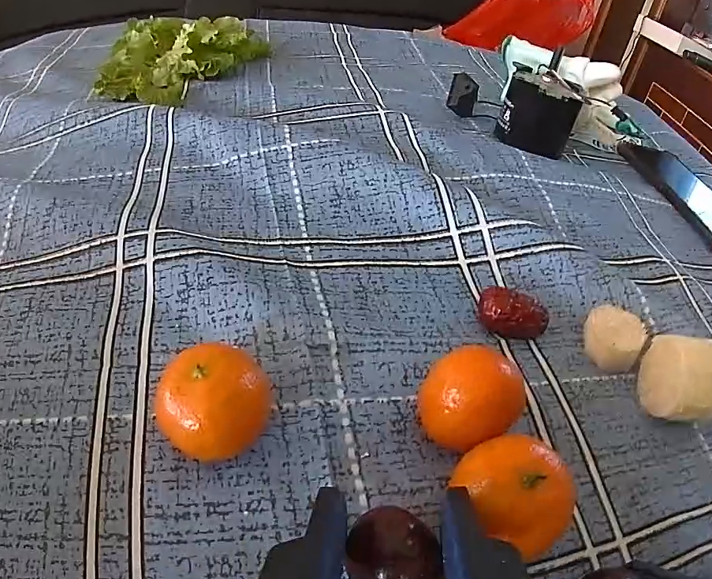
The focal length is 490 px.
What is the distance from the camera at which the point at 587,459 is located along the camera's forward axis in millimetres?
153

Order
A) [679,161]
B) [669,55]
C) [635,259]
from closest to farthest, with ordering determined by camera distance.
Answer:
[635,259] → [679,161] → [669,55]

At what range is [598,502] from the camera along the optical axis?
0.140 metres

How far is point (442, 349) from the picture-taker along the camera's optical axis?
0.589 ft

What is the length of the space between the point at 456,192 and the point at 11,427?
216mm

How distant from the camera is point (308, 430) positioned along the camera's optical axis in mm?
149

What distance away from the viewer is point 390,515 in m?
0.110

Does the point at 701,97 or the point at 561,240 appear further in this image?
the point at 701,97

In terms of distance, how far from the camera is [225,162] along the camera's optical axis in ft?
0.833

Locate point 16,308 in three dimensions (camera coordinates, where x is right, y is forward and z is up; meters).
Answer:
(-0.144, 0.169, -0.001)

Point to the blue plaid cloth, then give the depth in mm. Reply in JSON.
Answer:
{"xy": [239, 224], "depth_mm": 220}

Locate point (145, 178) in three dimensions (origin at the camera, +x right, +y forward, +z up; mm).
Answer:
(-113, 241, 63)

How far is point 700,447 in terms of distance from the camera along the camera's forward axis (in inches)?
6.38

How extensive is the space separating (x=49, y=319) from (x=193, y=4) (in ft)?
4.144

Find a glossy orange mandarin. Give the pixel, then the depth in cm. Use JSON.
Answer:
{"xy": [515, 494], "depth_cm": 11.2}

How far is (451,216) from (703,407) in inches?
5.65

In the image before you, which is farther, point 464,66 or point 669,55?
point 669,55

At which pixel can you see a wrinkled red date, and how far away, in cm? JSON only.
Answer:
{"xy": [512, 312], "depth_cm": 18.5}

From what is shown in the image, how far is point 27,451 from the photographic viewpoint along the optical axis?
12.6 centimetres

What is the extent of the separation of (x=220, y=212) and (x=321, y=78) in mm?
226
